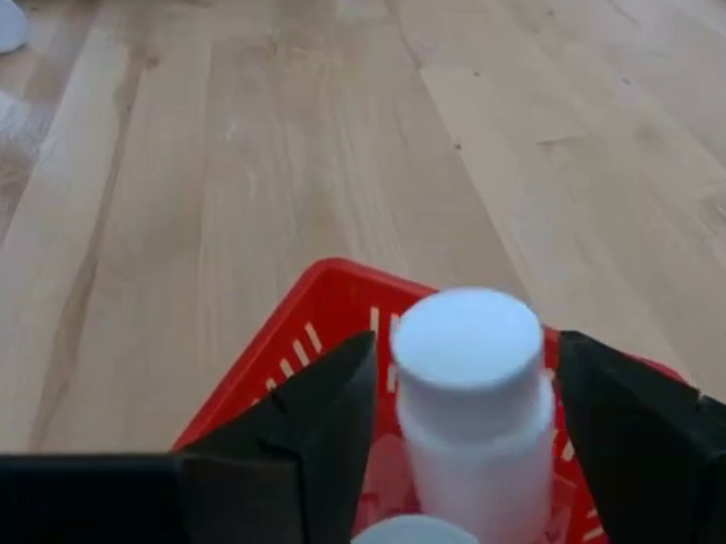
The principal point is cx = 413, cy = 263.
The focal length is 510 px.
camera frame (x right, y up, z forward): where is the bottle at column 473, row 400 relative to the fingertip point, in centimetres? (-0.1, -0.5, -2.1)
